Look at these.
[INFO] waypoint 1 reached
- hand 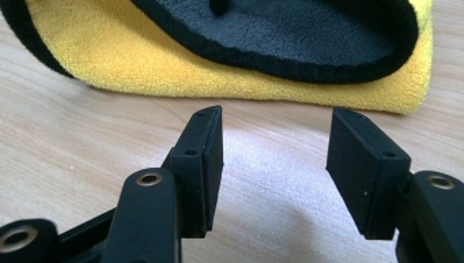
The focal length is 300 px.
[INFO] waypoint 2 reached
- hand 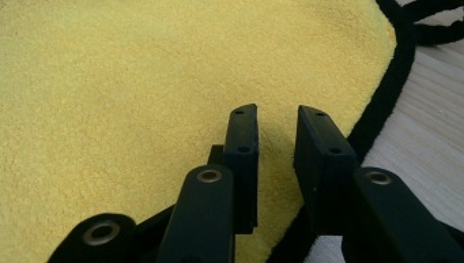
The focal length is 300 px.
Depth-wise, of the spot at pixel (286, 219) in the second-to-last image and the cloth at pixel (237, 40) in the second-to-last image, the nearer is the spot at pixel (286, 219) in the second-to-last image.
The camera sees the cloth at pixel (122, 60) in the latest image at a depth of 125 mm.
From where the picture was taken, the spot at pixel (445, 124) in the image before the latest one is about 147 mm away.
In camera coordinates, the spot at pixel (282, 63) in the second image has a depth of 122 mm.
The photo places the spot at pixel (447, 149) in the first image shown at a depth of 139 mm.
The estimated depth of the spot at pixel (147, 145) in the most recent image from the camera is 102 mm.
